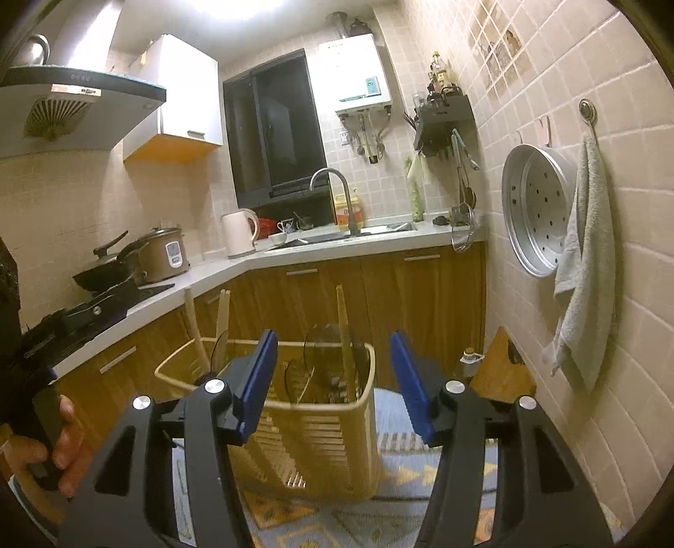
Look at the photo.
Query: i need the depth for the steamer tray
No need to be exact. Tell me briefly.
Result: Roughly 0.44 meters from the viewpoint.
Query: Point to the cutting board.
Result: <501, 371>
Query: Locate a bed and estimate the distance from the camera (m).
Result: No bed in view, so I can't say.
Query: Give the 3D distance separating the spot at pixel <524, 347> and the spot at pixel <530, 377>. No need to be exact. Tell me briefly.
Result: approx 0.10 meters
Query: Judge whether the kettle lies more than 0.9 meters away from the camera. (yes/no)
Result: yes
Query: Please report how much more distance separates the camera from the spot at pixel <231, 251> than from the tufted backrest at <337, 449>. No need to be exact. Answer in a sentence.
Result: I can't see the tufted backrest here.
